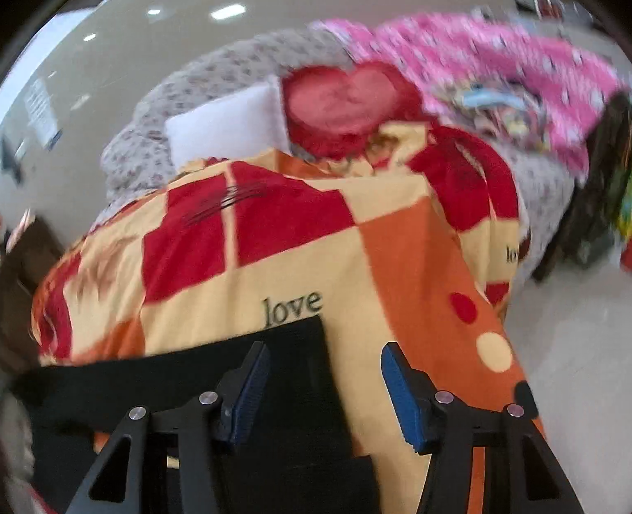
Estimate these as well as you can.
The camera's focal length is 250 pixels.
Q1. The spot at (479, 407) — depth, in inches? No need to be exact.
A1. 5 inches

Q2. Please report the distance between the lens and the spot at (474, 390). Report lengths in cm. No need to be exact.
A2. 13 centimeters

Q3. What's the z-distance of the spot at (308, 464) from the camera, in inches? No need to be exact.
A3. 5 inches

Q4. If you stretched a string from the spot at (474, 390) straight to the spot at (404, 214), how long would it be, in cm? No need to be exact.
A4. 17 centimeters

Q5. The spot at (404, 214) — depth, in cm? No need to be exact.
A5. 24 centimeters

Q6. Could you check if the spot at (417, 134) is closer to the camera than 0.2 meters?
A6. no

